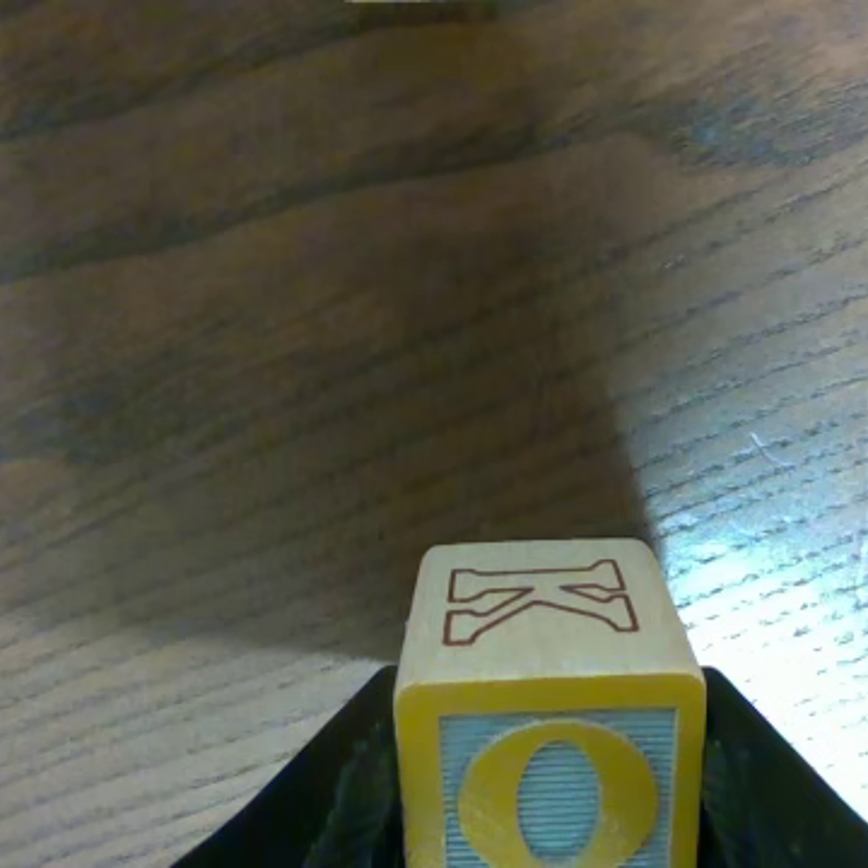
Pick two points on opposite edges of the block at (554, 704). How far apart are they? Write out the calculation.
True size ≈ 2.9 cm
Endpoints: (396, 704), (702, 704)
Size in pixels = 702 − 396 = 306 px
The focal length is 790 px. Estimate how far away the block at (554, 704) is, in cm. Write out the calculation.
Distance from the camera = focal length × true size ÷ size in pixels = 790 × 2.9 ÷ 306 = 7.5 cm
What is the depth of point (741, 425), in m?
0.098
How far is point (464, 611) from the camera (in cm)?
8.5
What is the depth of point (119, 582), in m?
0.099
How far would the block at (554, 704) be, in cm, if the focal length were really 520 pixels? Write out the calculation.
Distance from the camera = focal length × true size ÷ size in pixels = 520 × 2.9 ÷ 306 = 4.9 cm
